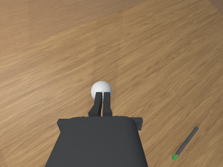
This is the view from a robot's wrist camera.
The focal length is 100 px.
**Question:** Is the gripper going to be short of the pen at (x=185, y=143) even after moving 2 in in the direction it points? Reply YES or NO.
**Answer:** NO

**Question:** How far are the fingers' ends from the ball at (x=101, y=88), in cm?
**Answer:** The fingertips are 7.1 cm from the ball at (x=101, y=88).

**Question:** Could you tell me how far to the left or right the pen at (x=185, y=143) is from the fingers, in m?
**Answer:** 0.222 m right.

